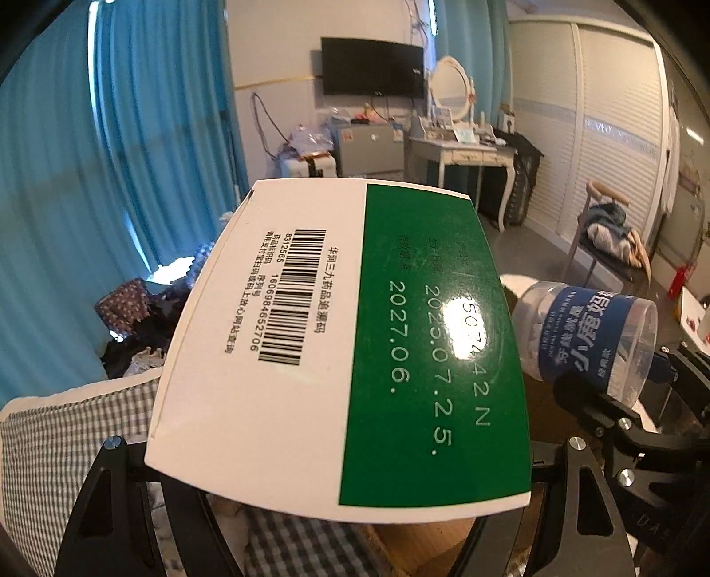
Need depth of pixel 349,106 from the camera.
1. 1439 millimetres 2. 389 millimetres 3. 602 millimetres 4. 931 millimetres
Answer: 1. 1439 millimetres
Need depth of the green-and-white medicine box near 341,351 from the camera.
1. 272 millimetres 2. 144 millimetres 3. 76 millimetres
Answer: 3. 76 millimetres
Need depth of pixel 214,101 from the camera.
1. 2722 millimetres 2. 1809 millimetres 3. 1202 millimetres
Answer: 3. 1202 millimetres
